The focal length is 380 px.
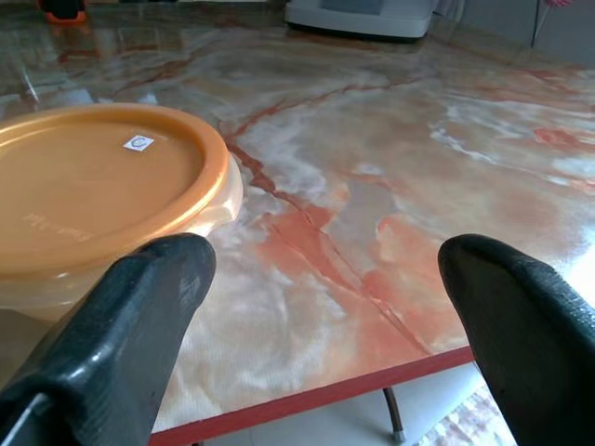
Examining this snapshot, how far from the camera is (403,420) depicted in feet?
2.786

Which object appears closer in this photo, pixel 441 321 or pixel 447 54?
pixel 441 321

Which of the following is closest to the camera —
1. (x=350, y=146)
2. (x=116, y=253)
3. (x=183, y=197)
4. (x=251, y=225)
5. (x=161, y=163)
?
(x=116, y=253)

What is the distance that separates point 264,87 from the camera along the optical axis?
1.361 ft

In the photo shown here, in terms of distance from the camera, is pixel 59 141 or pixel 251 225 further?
pixel 251 225

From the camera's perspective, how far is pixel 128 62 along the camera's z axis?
461 millimetres

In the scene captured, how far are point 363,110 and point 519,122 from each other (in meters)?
0.159

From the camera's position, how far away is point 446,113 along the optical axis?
0.384 meters

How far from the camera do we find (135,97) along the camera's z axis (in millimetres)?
377

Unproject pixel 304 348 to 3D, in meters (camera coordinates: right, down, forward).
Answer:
(0.003, 0.058, 0.167)

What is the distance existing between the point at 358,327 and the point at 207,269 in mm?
99

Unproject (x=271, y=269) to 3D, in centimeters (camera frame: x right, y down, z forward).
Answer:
(-1.4, 2.8, 20.4)

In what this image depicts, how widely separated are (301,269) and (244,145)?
144mm

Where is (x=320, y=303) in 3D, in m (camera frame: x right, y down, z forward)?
(0.011, 0.043, 0.187)

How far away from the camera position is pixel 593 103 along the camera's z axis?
0.430 metres

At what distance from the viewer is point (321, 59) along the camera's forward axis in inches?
20.13

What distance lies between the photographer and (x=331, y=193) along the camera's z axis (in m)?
0.262

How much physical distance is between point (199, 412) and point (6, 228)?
101mm

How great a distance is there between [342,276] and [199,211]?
0.298 feet

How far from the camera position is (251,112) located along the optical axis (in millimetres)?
360

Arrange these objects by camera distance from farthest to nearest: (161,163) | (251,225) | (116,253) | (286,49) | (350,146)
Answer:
1. (286,49)
2. (350,146)
3. (251,225)
4. (161,163)
5. (116,253)

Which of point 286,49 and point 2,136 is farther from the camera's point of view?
point 286,49

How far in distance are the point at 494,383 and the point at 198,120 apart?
0.587 ft
